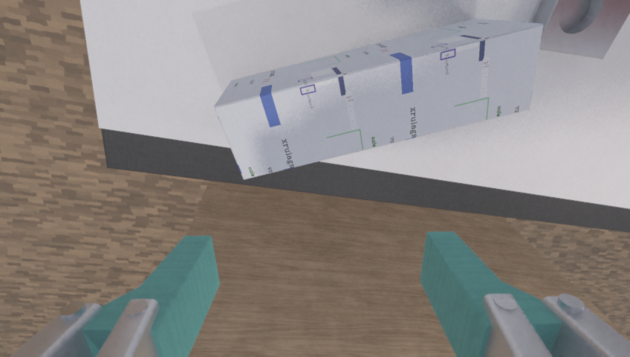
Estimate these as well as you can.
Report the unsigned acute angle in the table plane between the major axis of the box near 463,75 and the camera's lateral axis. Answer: Approx. 13 deg
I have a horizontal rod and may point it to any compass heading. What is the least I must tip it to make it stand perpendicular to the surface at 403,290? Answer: Approx. 0 deg
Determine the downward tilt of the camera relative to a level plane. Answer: Approx. 59 deg
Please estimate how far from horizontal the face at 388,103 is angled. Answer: Approx. 0 deg
